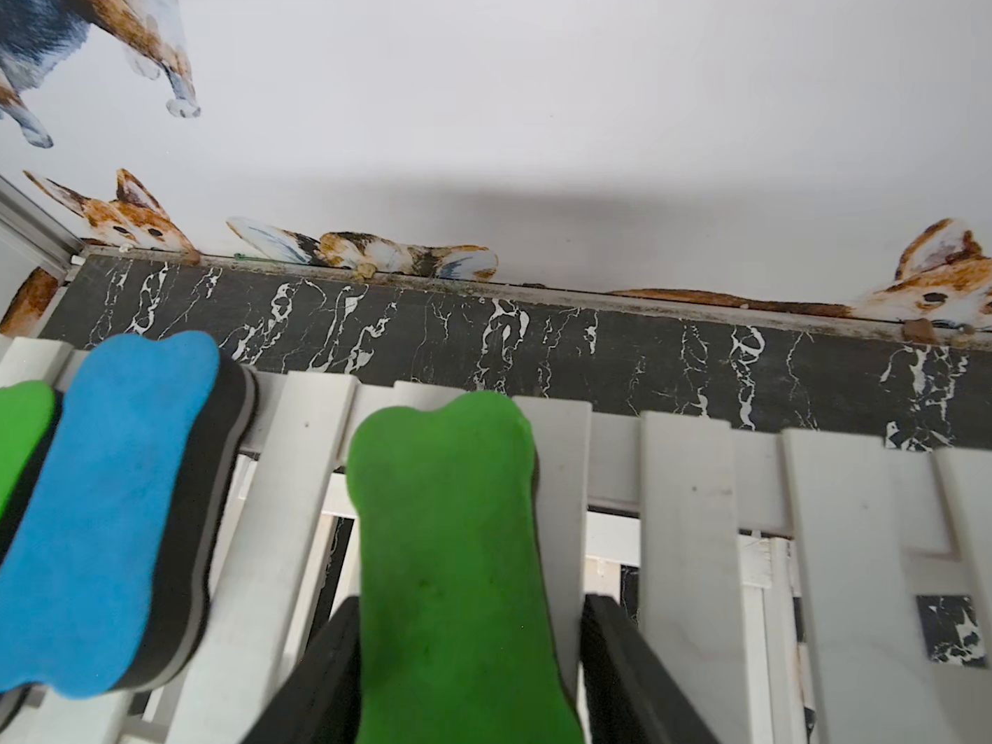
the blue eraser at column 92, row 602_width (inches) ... 1.6
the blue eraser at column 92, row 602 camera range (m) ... 0.090
